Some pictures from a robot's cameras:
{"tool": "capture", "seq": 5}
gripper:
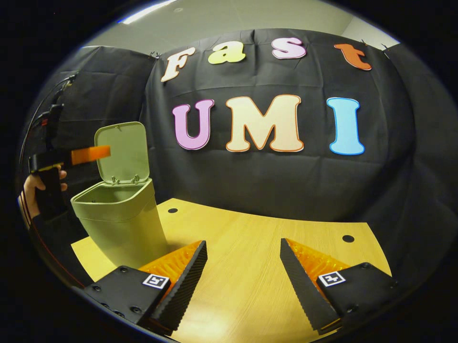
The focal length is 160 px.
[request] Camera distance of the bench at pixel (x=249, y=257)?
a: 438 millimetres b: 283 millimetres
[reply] a: 438 millimetres
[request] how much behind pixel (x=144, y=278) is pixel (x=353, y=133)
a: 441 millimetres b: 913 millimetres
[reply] a: 441 millimetres
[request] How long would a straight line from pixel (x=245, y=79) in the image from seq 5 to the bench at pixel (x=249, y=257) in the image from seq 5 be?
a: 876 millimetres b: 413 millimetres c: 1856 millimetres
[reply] a: 876 millimetres
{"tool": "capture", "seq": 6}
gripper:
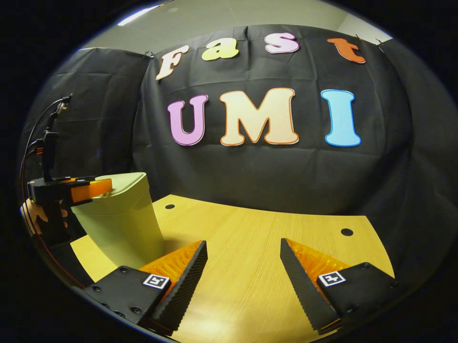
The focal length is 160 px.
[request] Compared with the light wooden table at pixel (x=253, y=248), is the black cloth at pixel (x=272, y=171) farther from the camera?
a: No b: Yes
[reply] b: Yes
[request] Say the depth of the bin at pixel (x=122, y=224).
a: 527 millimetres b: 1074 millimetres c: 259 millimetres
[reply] c: 259 millimetres
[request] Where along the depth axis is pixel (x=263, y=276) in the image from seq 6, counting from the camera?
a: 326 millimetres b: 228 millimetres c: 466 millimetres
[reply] a: 326 millimetres
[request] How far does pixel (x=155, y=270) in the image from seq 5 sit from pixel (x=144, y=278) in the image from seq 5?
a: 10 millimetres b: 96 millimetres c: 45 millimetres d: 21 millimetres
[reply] d: 21 millimetres
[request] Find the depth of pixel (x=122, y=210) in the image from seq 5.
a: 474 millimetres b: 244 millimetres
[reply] b: 244 millimetres
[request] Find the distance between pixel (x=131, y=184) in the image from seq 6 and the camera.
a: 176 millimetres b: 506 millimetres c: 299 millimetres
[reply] c: 299 millimetres
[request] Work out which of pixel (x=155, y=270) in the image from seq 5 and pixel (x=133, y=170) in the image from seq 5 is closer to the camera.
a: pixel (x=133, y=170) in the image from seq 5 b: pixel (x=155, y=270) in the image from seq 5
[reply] b: pixel (x=155, y=270) in the image from seq 5
